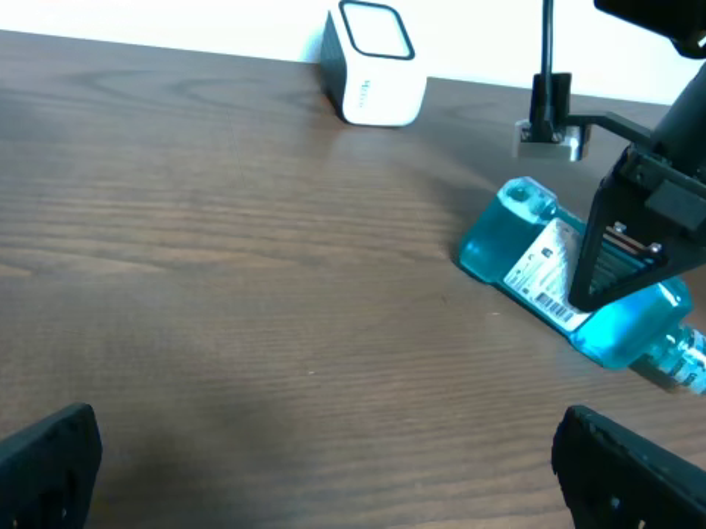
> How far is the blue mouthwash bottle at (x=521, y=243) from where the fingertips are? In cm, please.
27.0
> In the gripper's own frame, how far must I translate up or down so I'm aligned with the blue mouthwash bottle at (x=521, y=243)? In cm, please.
5.7 down
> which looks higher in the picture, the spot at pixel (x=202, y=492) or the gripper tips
the gripper tips
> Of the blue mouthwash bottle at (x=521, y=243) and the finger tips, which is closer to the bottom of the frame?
the finger tips
